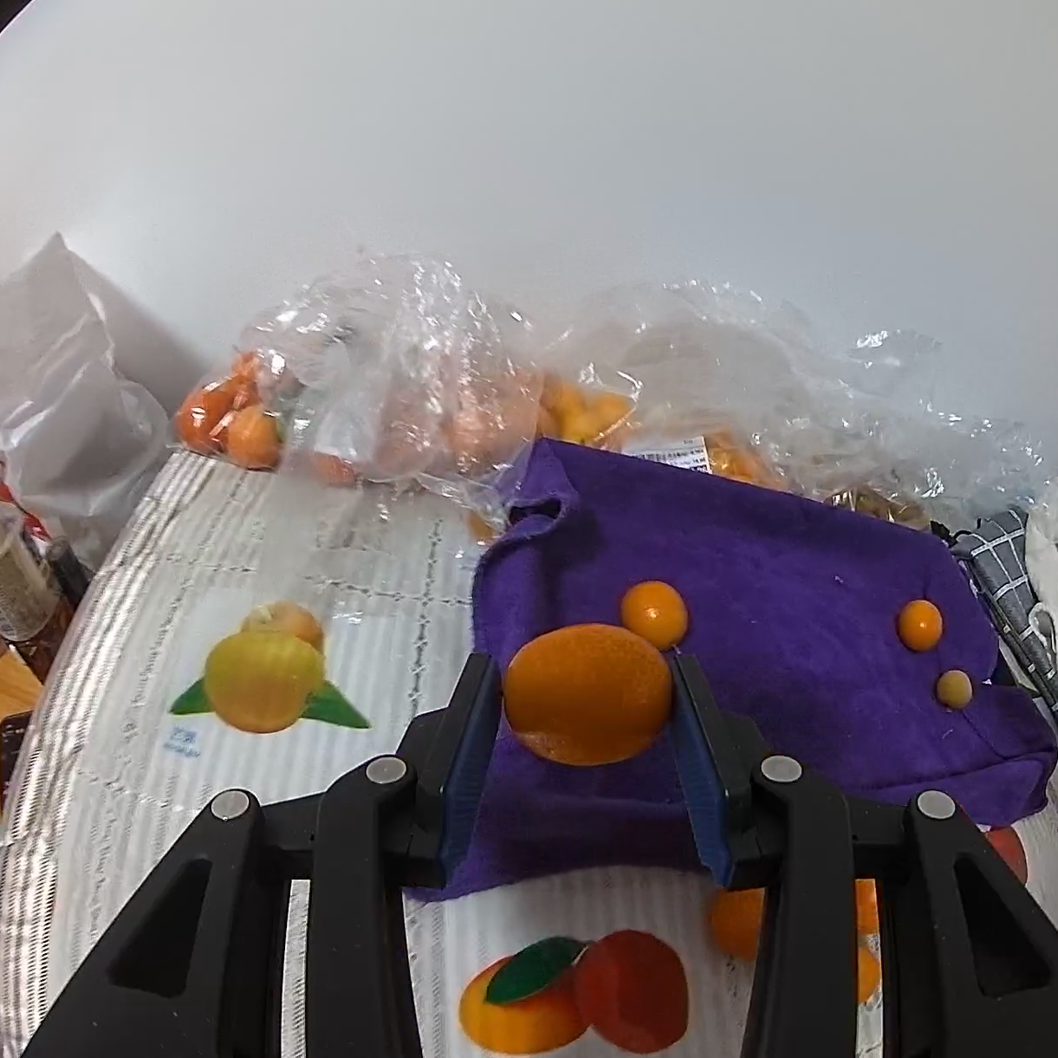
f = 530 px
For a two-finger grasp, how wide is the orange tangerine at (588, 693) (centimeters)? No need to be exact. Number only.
4
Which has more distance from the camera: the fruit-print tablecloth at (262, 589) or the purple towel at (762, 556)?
purple towel
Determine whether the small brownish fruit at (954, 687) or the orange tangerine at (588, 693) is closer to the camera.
orange tangerine
